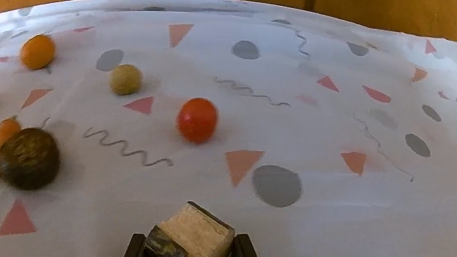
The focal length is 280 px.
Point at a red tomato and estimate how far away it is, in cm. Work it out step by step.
Location: (199, 113)
Edges: (188, 140), (206, 99)
Span in pixels = sqrt((206 - 188)**2 + (140 - 99)**2) = 45 px
Physical span ~ 2.8 cm
Distance from the camera = focal length * physical span / span in pixels = 280 * 2.8 / 45 = 17.4 cm
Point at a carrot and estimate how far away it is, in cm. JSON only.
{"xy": [10, 126], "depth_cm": 16.4}
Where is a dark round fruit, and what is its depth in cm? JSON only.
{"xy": [27, 160], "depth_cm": 13.7}
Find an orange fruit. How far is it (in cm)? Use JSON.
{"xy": [37, 51], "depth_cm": 23.9}
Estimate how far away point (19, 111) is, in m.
0.202
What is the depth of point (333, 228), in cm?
13.3
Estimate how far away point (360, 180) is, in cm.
15.7
